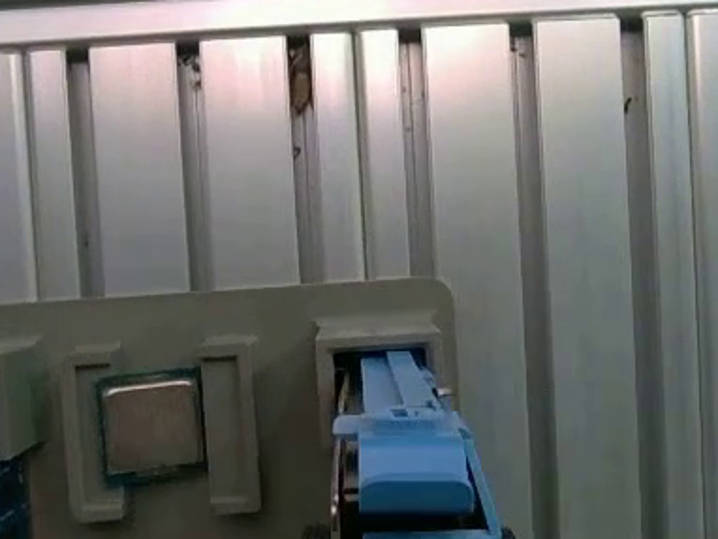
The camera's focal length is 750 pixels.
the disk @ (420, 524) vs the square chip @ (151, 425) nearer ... The disk
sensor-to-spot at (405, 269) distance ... 11 inches
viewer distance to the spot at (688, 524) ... 11 inches
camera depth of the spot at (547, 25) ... 11 inches
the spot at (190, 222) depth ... 11 inches
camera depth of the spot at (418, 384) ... 7 inches
